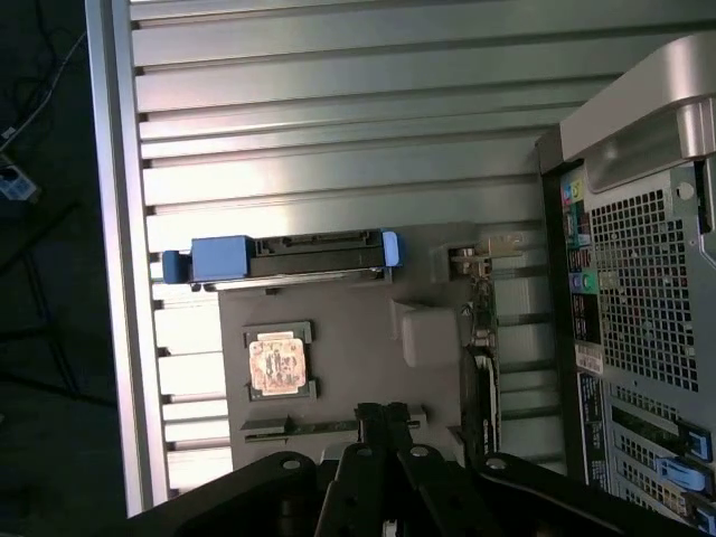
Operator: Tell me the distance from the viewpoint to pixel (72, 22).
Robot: 1.202 m
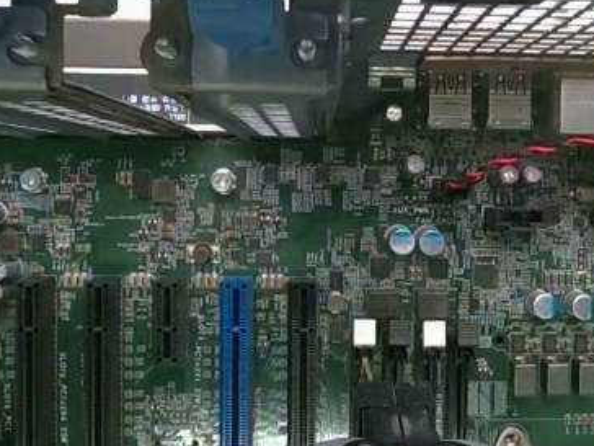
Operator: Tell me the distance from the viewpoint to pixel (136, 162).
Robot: 0.205 m
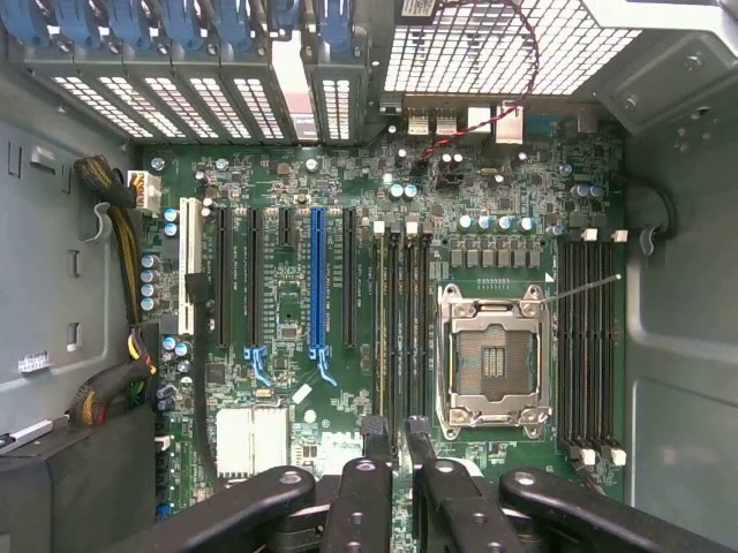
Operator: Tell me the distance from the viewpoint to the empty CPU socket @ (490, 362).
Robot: 0.299 m
